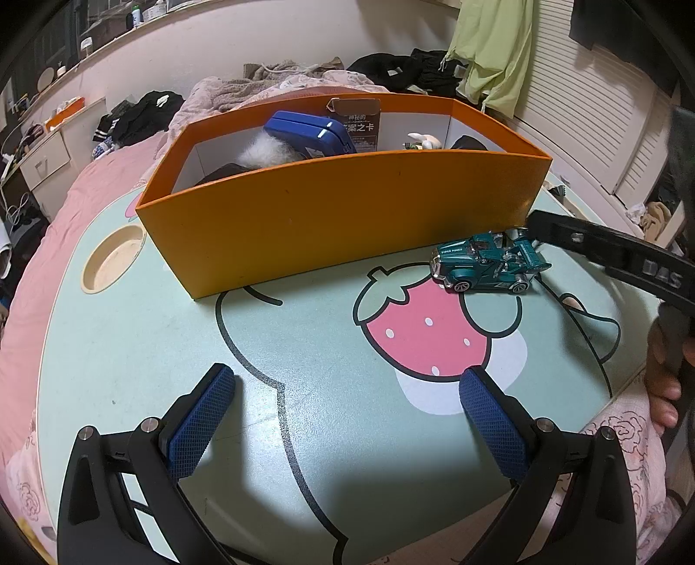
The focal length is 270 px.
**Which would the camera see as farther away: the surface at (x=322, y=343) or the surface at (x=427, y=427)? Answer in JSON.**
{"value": "surface at (x=322, y=343)"}

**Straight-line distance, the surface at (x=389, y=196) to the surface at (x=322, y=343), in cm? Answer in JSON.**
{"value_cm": 7.5}

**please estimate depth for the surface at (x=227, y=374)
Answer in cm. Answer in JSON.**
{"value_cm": 10.1}

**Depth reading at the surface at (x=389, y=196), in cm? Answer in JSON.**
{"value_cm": 11.8}

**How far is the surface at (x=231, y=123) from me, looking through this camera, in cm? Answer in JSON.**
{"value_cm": 16.1}

